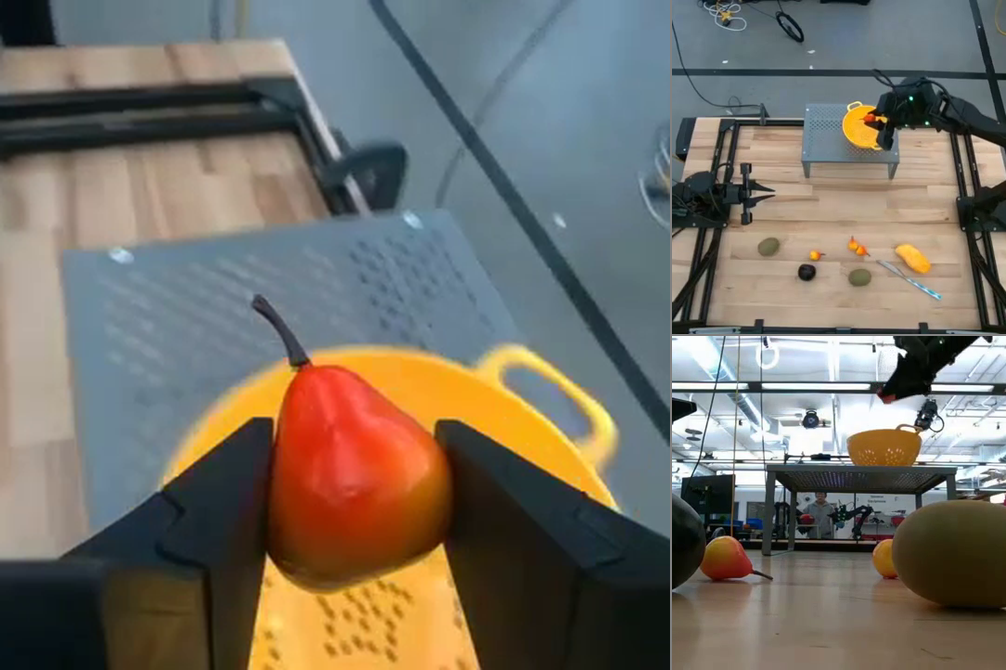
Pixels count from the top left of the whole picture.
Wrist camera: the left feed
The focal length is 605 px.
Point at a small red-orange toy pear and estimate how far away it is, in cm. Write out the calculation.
Location: (351, 474)
Endpoints: (273, 444), (432, 435)
Size in the image = sqrt((432 - 273)**2 + (444 - 435)**2) = 159 px
Actual size ~ 2.5 cm
Distance = focal length * actual size / size in the image = 605 * 2.5 / 159 = 9.5 cm
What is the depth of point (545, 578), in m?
0.07
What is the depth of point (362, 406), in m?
0.10
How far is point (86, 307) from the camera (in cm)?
30.2
